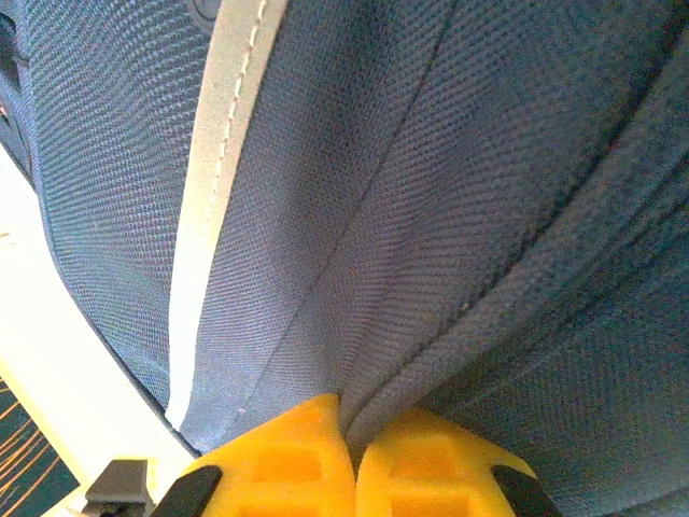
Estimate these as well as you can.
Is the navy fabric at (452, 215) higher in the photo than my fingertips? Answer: yes
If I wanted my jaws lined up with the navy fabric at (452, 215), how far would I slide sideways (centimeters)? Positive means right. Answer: 1.3
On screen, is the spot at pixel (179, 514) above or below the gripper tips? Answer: below
